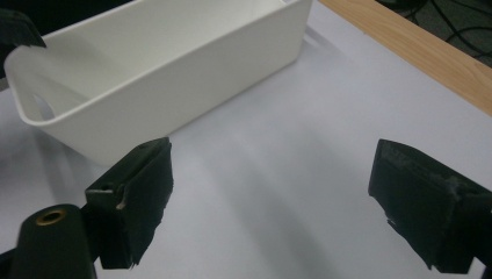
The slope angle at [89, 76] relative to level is 89 deg.
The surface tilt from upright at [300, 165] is 90 deg.
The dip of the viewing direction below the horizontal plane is 61 deg.
